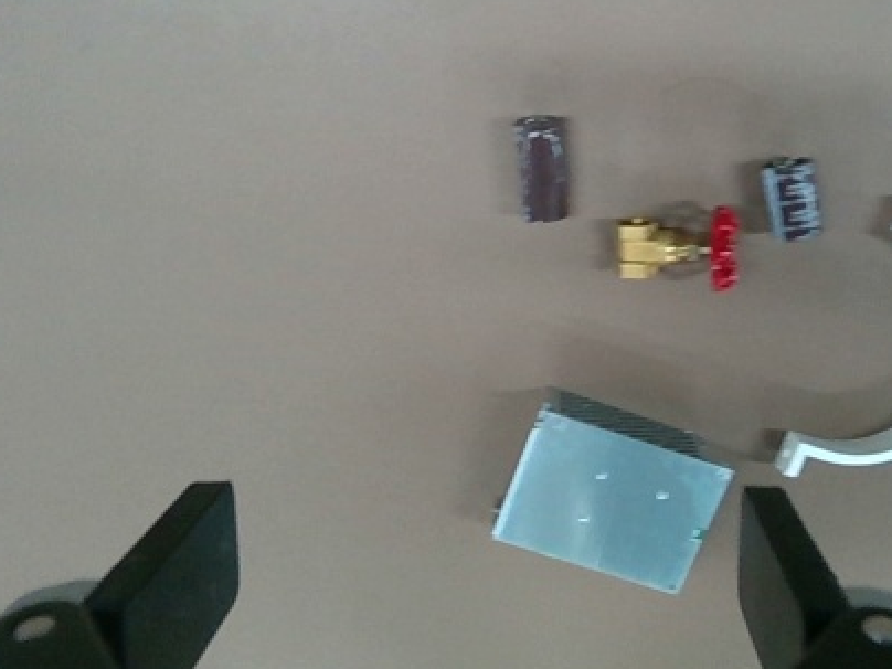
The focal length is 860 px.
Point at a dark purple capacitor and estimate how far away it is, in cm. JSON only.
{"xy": [542, 135], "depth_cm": 51.2}
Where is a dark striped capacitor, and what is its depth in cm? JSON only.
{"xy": [791, 190], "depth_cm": 51.5}
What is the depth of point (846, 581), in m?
0.605
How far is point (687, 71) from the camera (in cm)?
52.5
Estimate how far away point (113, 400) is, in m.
0.573
